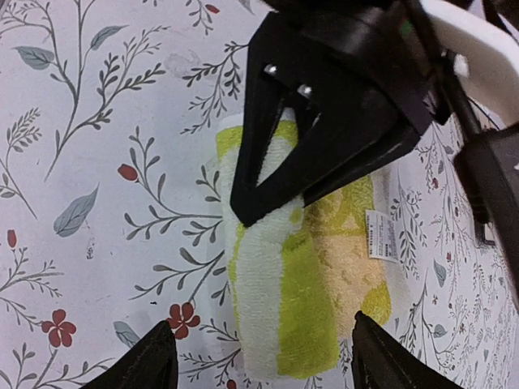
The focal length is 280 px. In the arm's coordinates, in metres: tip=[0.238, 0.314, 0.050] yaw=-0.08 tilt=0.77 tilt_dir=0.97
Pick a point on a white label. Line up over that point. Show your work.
White label: pixel (381, 226)
Where the gripper would land: (252, 327)
Gap right in the picture ≈ 0.098 m
Gap up in the picture ≈ 0.043 m
Picture right, in the arm's axes = (cos(yaw), sin(yaw)) = (cos(-0.08), sin(-0.08)) = (0.997, -0.080)
Picture up, in the arm's axes = (-sin(yaw), cos(yaw)) = (0.080, 0.997)
Move = gap right × picture right + gap up × picture up = 0.098 × (0.997, -0.080) + 0.043 × (0.080, 0.997) = (0.101, 0.035) m
New position = tip + move = (0.238, 0.314) + (0.101, 0.035) = (0.339, 0.349) m
Distance to move = √(0.101² + 0.035²) = 0.107 m
Lined up already (within 0.02 m)? 0.107 ≥ 0.02, so no
